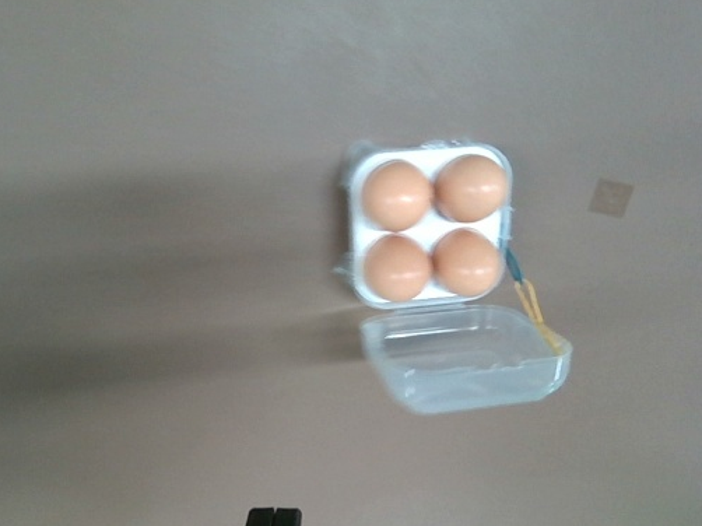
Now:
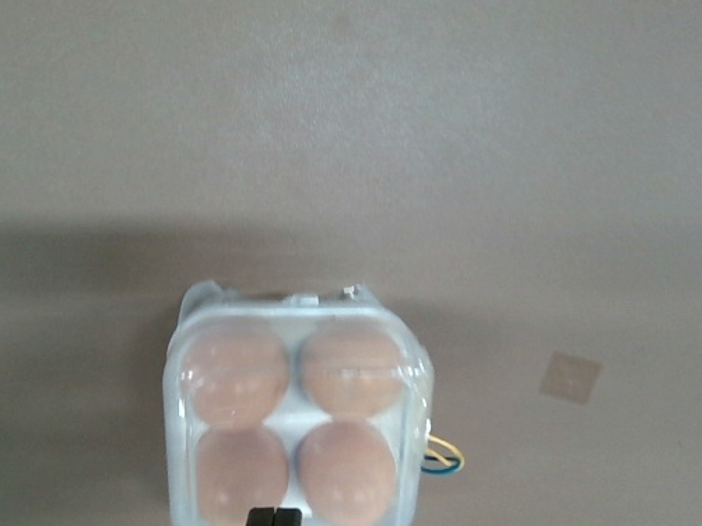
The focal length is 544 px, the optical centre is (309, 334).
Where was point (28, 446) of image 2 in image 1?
[241, 270]
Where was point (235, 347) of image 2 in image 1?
[399, 176]
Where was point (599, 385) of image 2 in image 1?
[631, 202]
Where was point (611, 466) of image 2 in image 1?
[640, 264]
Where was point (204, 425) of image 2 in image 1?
[375, 234]
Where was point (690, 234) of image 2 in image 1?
[701, 80]
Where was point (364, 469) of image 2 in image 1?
[480, 255]
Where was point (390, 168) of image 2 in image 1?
[485, 48]
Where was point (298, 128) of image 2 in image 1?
[422, 23]
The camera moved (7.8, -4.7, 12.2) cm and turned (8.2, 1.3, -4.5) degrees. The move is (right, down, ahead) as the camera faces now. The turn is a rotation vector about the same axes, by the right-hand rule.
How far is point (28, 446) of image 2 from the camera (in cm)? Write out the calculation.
In image 1: (241, 270)
Lens distortion: small
Without the rotation = (241, 270) rotated by (-8.2, -1.3, 4.5) degrees = (231, 342)
Parallax in x = 231 − 28 = 203 px
Pixels from centre = 231 − 309 = -78 px
Depth = (focal length × move right − pixels from centre × move ahead) / parallax = (544 × 7.8 − (-78) × 12.2) / 203 = (4243.2 − (-951.6)) / 203 = 5194.8 / 203 = 25.6 cm
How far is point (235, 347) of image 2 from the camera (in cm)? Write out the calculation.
In image 1: (399, 176)
Lens distortion: small
Without the rotation = (399, 176) rotated by (-8.2, -1.3, 4.5) degrees = (393, 265)
Parallax in x = 393 − 235 = 158 px
Pixels from centre = 393 − 309 = 84 px
Depth = (focal length × move right − pixels from centre × move ahead) / parallax = (544 × 7.8 − 84 × 12.2) / 158 = (4243.2 − 1024.8) / 158 = 3218.4 / 158 = 20.4 cm
